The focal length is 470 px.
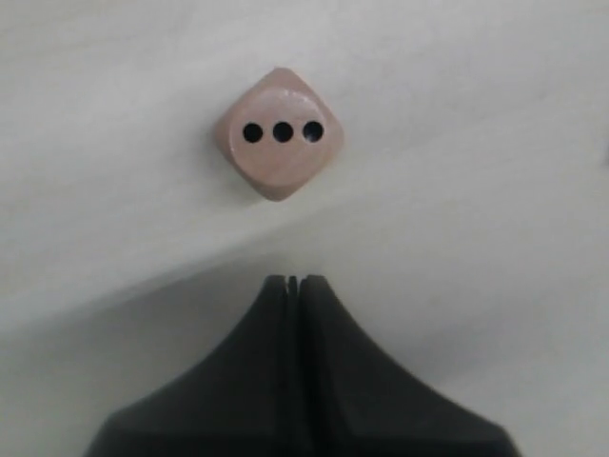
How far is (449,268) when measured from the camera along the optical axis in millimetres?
163

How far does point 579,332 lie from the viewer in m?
0.169

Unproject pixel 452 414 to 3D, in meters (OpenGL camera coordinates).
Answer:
(0.019, -0.026, -0.060)

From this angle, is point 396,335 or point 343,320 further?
point 396,335

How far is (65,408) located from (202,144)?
0.100 m

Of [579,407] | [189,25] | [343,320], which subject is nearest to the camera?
[343,320]

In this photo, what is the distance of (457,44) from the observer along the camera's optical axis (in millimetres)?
153

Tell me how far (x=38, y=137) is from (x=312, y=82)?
8.7 centimetres

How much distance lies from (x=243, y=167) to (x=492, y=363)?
4.51 inches

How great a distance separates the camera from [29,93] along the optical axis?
5.69 inches

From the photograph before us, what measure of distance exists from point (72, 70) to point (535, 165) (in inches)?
5.99

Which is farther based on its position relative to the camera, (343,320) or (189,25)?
(189,25)

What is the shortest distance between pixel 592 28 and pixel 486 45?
0.115ft

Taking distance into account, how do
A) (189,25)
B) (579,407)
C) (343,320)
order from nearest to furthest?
(343,320)
(189,25)
(579,407)

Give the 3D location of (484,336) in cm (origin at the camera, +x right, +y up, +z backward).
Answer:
(6.4, -4.6, -16.7)

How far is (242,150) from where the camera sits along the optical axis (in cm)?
12.7

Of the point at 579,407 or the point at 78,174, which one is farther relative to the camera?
the point at 579,407

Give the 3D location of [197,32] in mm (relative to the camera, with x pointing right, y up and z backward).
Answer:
(-33, 54, -146)

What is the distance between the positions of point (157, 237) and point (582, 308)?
0.150m

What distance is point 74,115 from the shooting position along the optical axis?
5.76 inches

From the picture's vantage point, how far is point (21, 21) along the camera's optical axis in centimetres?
14.2

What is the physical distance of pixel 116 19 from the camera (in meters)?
0.144

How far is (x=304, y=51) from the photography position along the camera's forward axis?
0.149m
